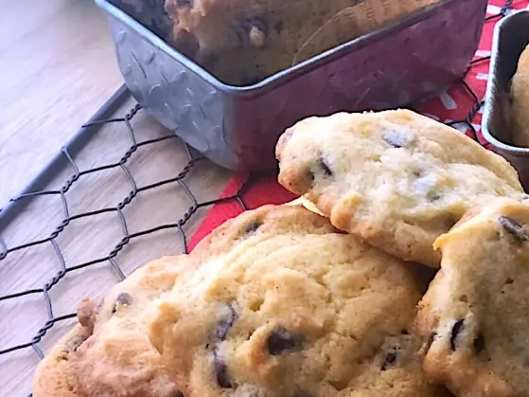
camera distance pixel [72, 63] minus the stack of cookies located at [379, 387]:
187 millimetres.
camera distance the rectangular metal baking tin located at [305, 85] minus pixel [390, 130]:
65 millimetres.
pixel [358, 53] camera range:
480 millimetres.
depth to pixel [96, 238]:
483 millimetres.
distance the stack of cookies located at [379, 387] to the rectangular metal baking tin located at [305, 85]:
128 millimetres.
